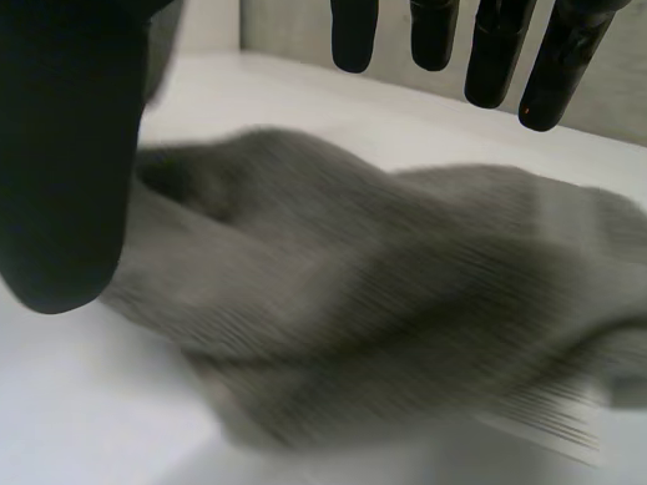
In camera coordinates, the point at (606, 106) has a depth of 0.606 metres.
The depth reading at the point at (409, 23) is 0.738 metres.
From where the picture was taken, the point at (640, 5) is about 0.550 metres away.
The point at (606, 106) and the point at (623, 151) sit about 0.071 metres from each other.
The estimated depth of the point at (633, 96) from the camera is 0.584 metres.
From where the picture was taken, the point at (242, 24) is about 0.949 metres away.
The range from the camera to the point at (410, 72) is 0.762 metres.
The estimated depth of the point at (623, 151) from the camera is 0.573 metres.
